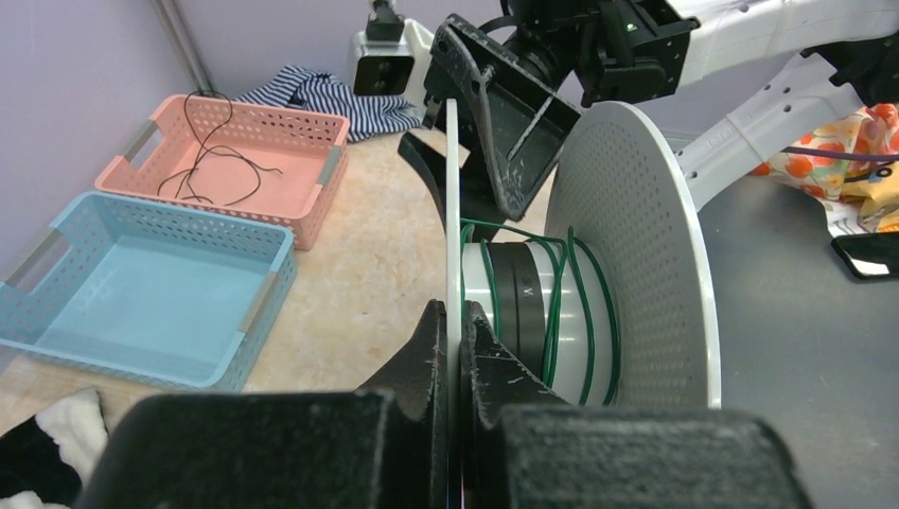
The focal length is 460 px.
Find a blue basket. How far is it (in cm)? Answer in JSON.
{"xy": [141, 297], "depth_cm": 59.5}
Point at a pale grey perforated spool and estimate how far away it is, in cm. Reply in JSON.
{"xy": [619, 198], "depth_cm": 16.1}
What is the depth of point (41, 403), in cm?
51.6
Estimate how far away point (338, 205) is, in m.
0.708
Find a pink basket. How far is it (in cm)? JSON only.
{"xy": [292, 140], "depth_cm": 74.6}
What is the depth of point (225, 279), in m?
0.617
